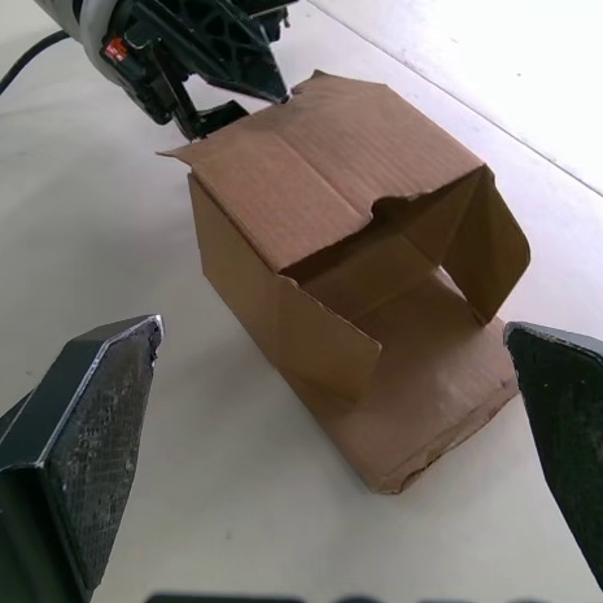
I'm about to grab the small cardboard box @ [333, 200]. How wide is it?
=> 15.2 centimeters
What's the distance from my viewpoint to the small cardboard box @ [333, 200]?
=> 18.1 centimeters
